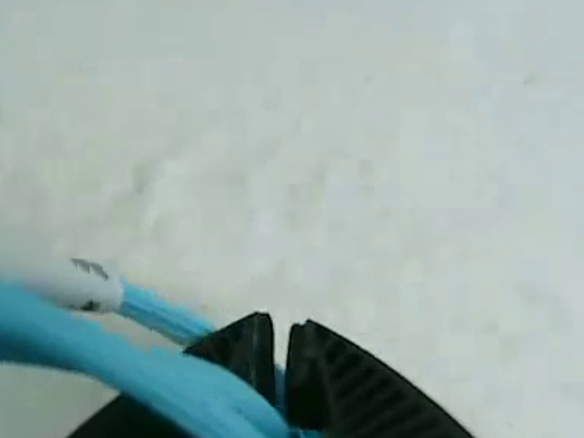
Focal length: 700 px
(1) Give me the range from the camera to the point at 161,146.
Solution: Approx. 260 mm
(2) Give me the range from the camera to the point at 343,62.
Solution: Approx. 280 mm
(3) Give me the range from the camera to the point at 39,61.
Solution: Approx. 283 mm
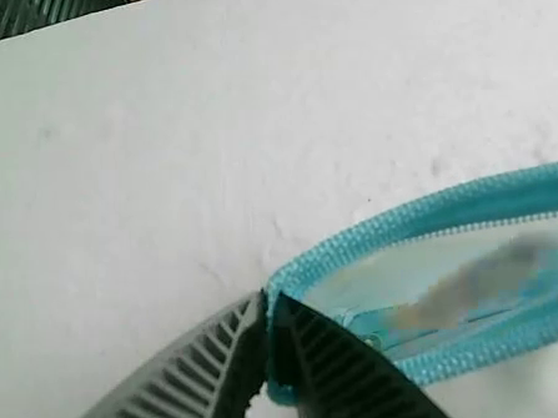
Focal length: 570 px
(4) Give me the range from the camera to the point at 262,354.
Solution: Approx. 121 mm
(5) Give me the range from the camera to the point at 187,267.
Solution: Approx. 382 mm
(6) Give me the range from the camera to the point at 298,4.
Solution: Approx. 484 mm
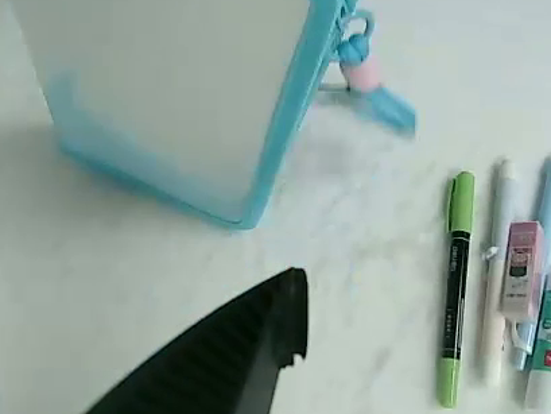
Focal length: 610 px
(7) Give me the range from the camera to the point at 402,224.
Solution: Approx. 379 mm
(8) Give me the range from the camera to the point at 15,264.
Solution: Approx. 360 mm
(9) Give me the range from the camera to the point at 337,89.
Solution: Approx. 414 mm
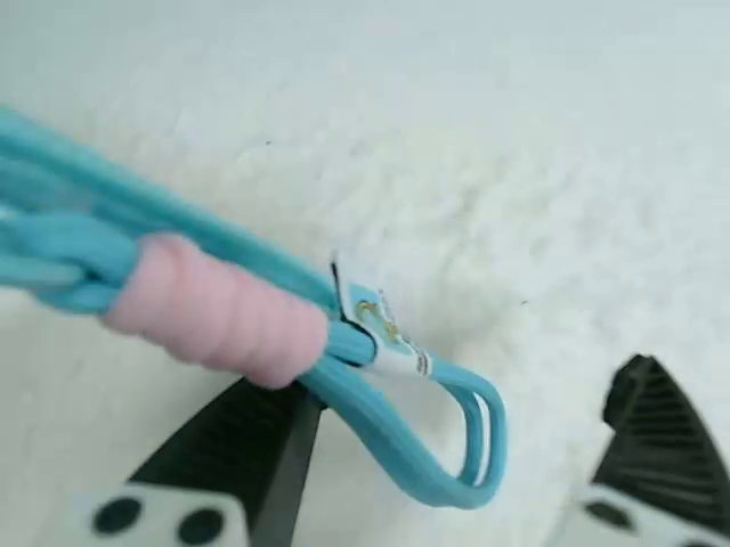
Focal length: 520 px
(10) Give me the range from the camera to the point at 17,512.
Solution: Approx. 227 mm
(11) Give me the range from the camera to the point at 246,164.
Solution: Approx. 301 mm
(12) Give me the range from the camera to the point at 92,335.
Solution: Approx. 265 mm
